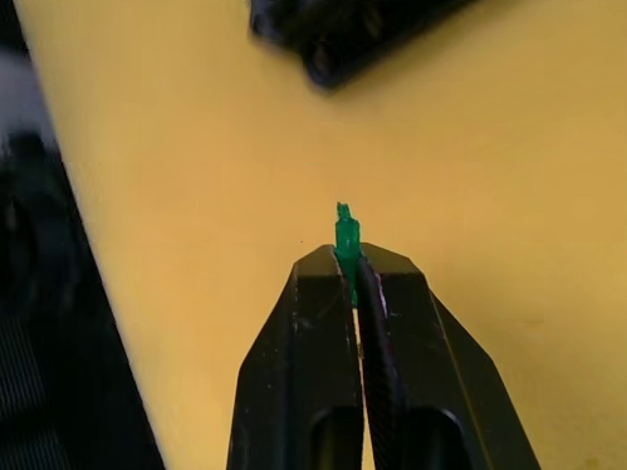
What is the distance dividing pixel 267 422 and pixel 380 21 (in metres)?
0.10

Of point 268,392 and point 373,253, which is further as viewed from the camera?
point 373,253

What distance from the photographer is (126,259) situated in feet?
0.56

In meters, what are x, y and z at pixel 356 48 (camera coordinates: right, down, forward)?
(0.011, -0.046, 0.120)

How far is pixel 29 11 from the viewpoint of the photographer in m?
0.19

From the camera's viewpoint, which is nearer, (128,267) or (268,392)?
(268,392)

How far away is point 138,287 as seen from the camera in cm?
16.9

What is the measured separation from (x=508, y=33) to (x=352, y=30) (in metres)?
0.04

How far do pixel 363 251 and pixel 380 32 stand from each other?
0.06 m

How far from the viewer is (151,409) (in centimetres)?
16.8

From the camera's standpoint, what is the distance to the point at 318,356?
6.6 centimetres

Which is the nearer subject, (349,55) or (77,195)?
(349,55)

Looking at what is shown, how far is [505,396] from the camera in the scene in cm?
6.4

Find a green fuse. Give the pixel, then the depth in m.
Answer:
[344, 230], 0.092 m

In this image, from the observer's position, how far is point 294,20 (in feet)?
0.36

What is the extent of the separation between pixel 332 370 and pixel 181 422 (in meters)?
0.12

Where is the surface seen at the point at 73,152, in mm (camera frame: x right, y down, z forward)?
(-90, -31, 182)

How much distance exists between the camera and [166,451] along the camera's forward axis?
16.7 centimetres
